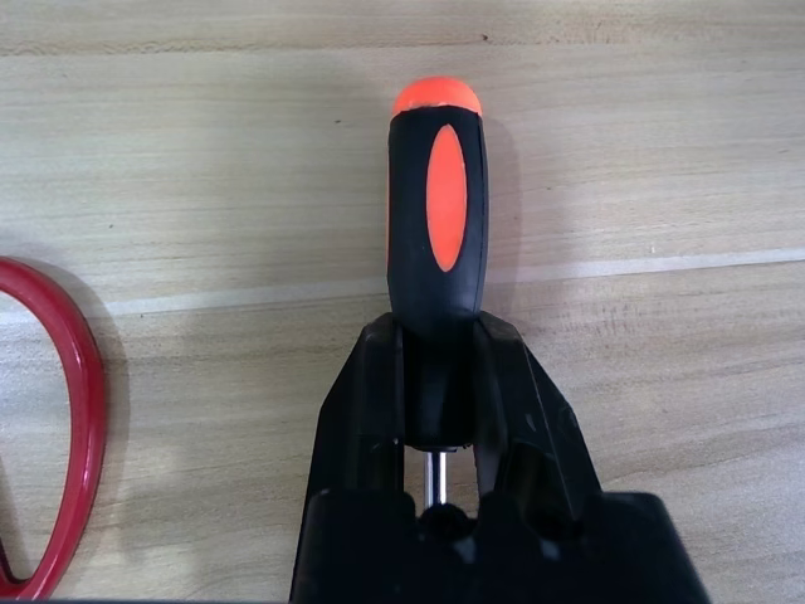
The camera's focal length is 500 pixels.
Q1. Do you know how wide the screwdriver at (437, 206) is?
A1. 2.2 centimetres

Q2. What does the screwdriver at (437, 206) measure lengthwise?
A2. 5.8 centimetres

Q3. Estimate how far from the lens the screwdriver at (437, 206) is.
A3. 10.5 centimetres

